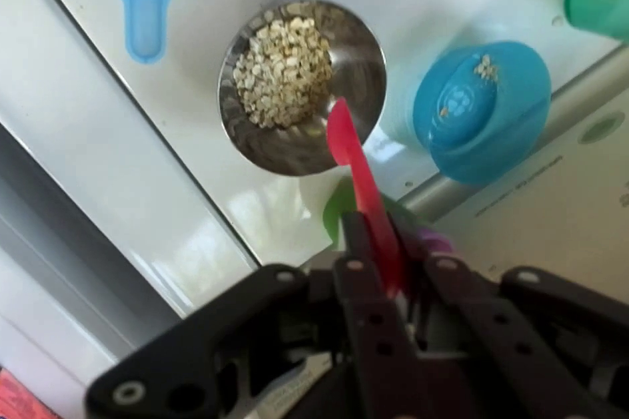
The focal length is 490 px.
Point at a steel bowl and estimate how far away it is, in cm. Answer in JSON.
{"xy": [288, 150], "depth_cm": 37.4}
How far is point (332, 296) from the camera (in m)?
0.121
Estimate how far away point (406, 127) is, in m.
0.438
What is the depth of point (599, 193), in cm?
42.4
